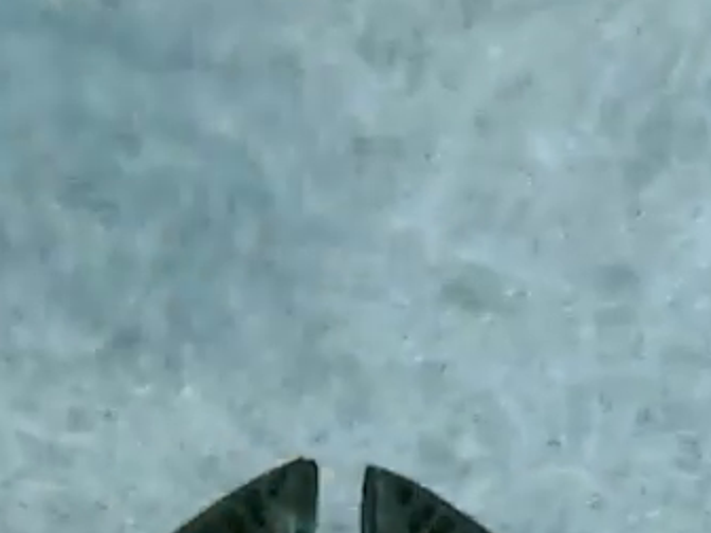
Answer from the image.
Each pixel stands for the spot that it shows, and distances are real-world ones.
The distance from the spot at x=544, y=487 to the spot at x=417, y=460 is 20 mm.
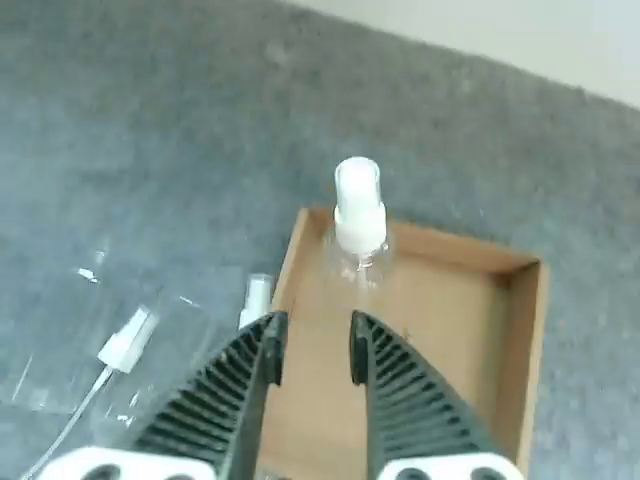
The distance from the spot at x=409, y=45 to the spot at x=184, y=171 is 205 mm.
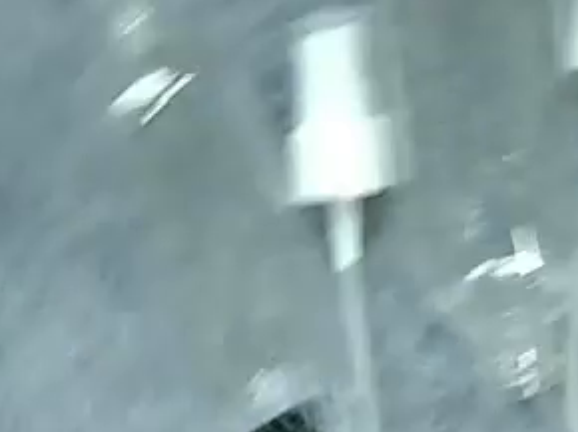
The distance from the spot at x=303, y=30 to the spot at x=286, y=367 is 87 mm.
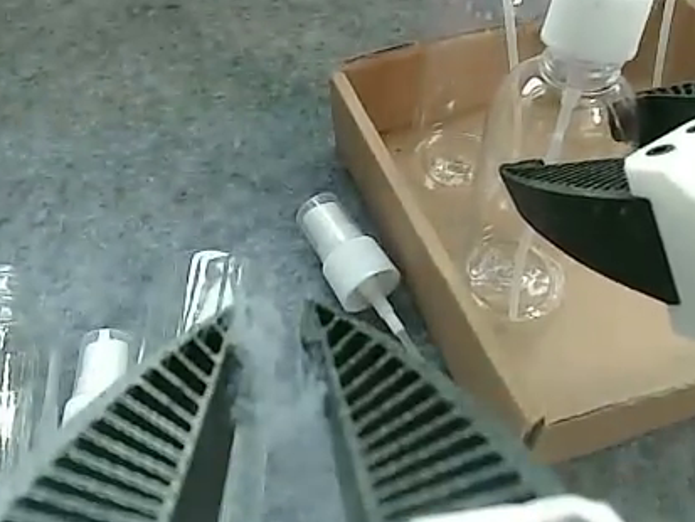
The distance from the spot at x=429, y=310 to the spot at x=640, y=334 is 72 mm.
